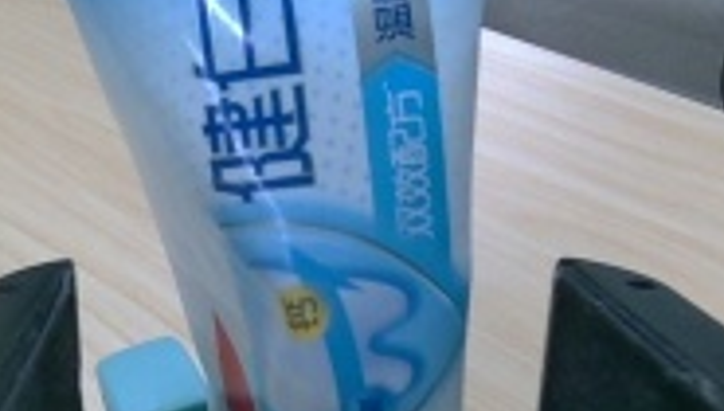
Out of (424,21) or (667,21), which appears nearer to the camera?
(424,21)

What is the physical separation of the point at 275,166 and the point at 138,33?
0.020 m

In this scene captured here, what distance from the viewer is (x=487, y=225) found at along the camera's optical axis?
1.038 feet

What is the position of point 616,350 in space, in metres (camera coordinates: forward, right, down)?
(0.087, 0.025, 0.014)

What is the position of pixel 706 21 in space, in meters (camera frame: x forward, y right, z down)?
(1.635, 0.600, -0.321)

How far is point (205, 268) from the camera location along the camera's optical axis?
0.092 m

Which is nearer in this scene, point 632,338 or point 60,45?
point 632,338

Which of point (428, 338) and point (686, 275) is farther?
point (686, 275)

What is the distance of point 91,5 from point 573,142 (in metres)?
0.290

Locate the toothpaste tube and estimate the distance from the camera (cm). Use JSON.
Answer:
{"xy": [299, 174], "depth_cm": 8.5}

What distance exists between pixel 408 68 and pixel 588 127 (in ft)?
0.959

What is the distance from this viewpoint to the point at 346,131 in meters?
0.086

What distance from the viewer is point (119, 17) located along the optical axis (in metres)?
0.088

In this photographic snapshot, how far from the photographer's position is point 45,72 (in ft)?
1.301

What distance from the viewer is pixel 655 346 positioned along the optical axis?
0.082 m

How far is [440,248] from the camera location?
0.288ft

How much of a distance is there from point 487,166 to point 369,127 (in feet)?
0.862

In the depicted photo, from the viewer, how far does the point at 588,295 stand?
0.093 metres
